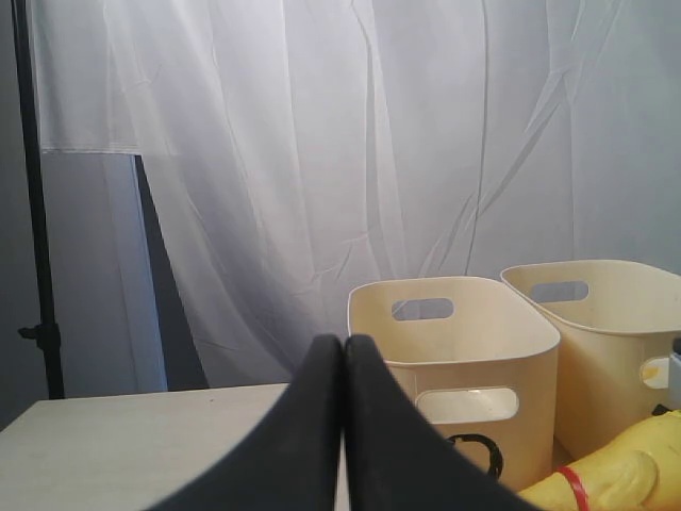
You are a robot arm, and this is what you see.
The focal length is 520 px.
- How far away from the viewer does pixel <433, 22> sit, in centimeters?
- 76.5 centimeters, roughly.
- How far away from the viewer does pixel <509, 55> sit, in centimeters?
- 76.7 centimeters, roughly.
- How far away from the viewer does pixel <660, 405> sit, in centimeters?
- 45.2 centimeters, roughly.
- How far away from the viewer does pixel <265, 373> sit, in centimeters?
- 99.3 centimeters, roughly.
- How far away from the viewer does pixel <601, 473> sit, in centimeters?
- 38.7 centimeters, roughly.
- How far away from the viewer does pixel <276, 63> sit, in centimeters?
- 80.1 centimeters, roughly.
